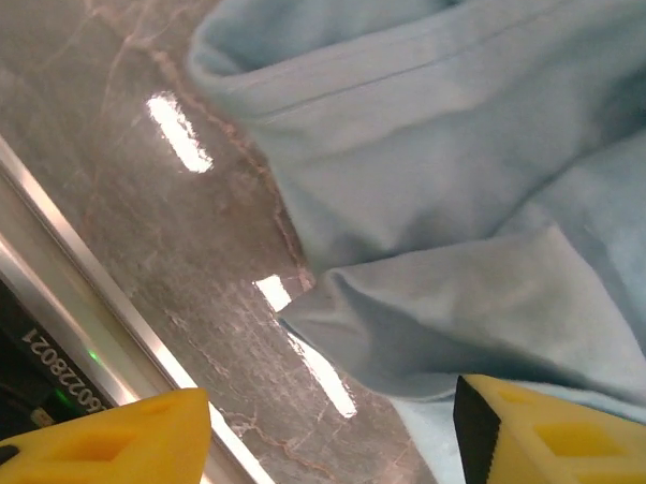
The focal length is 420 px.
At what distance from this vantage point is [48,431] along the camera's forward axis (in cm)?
6.9

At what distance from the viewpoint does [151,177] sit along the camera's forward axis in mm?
117

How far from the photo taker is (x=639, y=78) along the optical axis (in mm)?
95

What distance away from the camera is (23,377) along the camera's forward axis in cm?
12.7

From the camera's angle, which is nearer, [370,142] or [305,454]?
[370,142]

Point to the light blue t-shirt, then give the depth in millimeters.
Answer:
(470,177), 108 millimeters

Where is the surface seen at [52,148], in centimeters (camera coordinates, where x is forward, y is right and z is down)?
(11.4, -7.4, -2.5)

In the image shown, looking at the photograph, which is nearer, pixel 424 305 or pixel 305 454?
pixel 424 305

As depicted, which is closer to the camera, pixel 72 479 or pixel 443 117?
pixel 72 479

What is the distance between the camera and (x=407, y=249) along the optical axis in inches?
4.45

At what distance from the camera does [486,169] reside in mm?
107

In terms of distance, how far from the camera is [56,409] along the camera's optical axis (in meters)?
0.133

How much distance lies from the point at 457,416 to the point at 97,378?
117 mm

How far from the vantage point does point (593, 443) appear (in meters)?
0.067

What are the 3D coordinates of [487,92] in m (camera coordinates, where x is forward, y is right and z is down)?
(0.096, 0.038, -0.034)

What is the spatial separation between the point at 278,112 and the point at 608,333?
8.8 centimetres

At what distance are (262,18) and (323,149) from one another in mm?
30

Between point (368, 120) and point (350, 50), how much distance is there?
0.015 metres
